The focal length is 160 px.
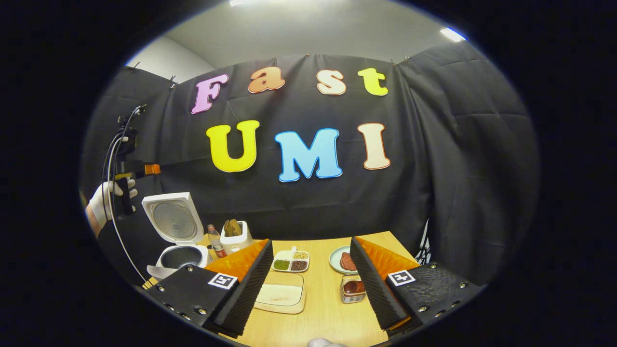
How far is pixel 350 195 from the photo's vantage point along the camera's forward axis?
0.852 meters

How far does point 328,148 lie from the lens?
2.755 ft

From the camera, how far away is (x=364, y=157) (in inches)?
33.07

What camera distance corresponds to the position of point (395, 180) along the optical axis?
833mm

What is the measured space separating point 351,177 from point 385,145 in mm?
305

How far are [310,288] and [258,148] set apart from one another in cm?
79.4

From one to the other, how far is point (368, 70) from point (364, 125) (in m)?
0.548

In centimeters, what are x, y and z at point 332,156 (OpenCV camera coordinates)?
(12.6, -12.6, 84.3)

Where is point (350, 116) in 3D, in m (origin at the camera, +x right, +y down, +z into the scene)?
(0.238, -0.396, 0.830)

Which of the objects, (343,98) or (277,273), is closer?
(277,273)

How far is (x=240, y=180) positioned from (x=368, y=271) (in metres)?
0.861

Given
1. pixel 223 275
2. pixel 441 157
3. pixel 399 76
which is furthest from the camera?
pixel 399 76

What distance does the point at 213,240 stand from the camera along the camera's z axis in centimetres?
51.4

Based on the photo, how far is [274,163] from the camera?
2.731 feet

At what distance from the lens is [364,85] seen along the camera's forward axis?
828 mm

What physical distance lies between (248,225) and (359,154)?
803mm

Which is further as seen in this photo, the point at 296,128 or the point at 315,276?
the point at 296,128

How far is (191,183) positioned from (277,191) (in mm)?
583

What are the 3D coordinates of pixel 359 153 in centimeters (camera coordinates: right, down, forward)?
(28.1, -14.5, 83.9)

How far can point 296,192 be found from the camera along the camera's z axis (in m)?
0.850

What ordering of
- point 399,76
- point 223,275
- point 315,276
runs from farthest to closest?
point 399,76
point 315,276
point 223,275

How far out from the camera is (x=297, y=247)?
697 millimetres

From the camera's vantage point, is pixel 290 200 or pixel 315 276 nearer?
pixel 315 276
